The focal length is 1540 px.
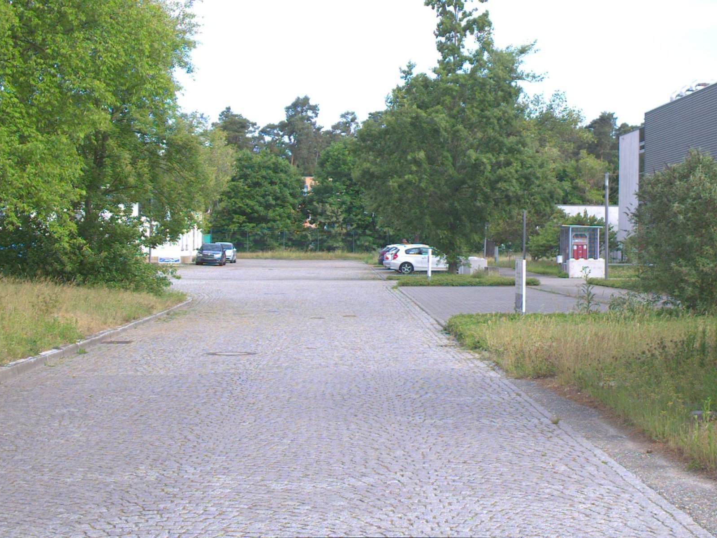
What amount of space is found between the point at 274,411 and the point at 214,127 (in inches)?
936

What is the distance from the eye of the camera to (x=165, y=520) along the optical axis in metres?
8.84

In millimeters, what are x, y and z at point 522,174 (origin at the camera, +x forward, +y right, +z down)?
(64050, 6851, -3912)

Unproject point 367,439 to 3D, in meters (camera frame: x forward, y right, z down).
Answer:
(12.56, 0.07, 1.38)

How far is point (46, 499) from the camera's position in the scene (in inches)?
387

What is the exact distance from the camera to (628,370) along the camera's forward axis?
645 inches

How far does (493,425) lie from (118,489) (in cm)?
443

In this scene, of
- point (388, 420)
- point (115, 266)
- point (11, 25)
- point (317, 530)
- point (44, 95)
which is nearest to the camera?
point (317, 530)

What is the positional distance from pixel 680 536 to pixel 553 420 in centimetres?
571

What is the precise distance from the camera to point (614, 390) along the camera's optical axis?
14761 mm

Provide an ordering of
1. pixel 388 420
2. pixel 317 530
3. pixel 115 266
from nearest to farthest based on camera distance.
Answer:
1. pixel 317 530
2. pixel 388 420
3. pixel 115 266

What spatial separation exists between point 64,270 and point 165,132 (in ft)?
14.5

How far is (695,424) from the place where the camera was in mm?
12255

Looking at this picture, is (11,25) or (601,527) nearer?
(601,527)

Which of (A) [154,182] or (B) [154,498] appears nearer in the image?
(B) [154,498]

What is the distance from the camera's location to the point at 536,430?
1322cm

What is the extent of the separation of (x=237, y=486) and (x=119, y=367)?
11.2 metres

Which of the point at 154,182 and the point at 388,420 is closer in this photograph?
the point at 388,420

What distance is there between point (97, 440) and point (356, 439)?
2167 mm

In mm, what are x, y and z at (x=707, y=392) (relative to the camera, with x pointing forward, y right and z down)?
(13234, 3019, 1059)

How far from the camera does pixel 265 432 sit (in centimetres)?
1315

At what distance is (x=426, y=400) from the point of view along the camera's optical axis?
624 inches

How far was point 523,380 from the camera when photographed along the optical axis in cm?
1832
